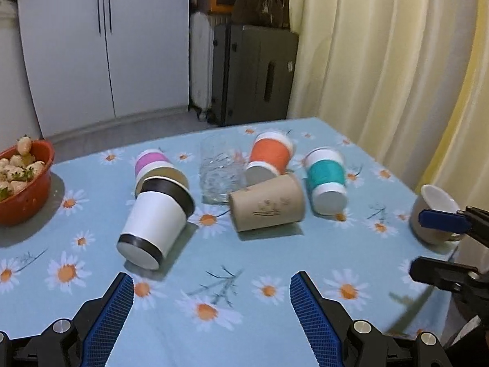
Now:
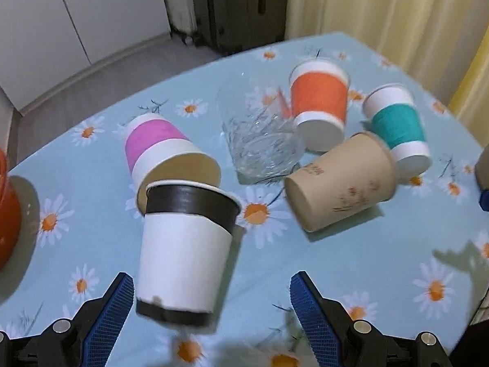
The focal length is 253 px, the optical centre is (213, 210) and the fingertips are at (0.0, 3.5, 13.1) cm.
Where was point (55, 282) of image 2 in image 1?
[62, 237]
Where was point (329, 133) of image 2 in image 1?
[268, 177]
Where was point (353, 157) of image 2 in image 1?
[274, 185]
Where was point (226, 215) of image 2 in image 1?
[186, 204]
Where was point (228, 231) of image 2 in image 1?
[184, 213]
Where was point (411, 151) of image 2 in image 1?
[328, 188]
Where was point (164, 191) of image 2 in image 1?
[152, 182]
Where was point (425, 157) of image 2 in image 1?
[339, 194]
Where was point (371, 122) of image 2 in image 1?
[307, 175]
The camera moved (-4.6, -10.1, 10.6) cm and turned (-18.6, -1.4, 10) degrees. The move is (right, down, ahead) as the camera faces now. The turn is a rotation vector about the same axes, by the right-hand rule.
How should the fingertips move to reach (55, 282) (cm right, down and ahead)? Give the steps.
Match in image 1: (62, 237)
Lens distortion: noticeable, but triangulation still works here
With the camera's turn undone = (62, 237) rotated by (18.6, 1.4, -10) degrees = (70, 180)
Disparity in y = 180 - 282 = -102 px
Pixels from centre = 180 - 210 = -30 px
Depth = (focal length · move down - pixels from centre · move ahead) / disparity = (253 · (-10.1) - (-30) · 10.6) / (-102) = (-2555.3 - (-318)) / (-102) = -2237.3 / (-102) = 21.9 cm
Right of the camera ≈ -16.5 cm
Down from the camera ≈ 7.5 cm
Offset = (right, down, depth) - fingertips = (-16.5, 7.5, 21.9) - (0.0, 3.5, 13.1) = (-16.5, 4.0, 8.8) cm
Between the fingers? no
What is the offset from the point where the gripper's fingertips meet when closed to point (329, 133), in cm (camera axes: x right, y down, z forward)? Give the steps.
Match in image 1: (268, 177)
Lens distortion: too large to triangulate
Depth by eye ≈ 22.3 cm
Right of the camera ≈ 11.4 cm
Down from the camera ≈ -7.6 cm
Offset = (right, down, depth) - fingertips = (11.4, -7.6, 22.3) - (0.0, 3.5, 13.1) = (11.4, -11.1, 9.2) cm
Between the fingers? no
